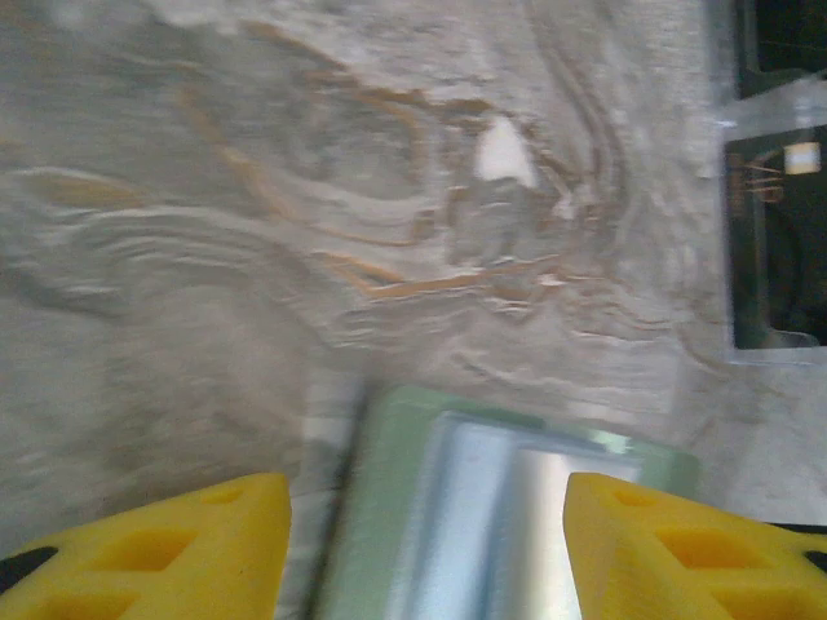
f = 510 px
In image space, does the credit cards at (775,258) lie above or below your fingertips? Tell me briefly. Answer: The credit cards at (775,258) appears above the fingertips in the picture.
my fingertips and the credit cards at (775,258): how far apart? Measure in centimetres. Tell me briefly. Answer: roughly 18.5cm
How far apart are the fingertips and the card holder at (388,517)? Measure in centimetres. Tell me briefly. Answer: About 2.4cm straight-line.
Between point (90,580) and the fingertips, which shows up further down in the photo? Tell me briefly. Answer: In the photo, point (90,580) appears further down.
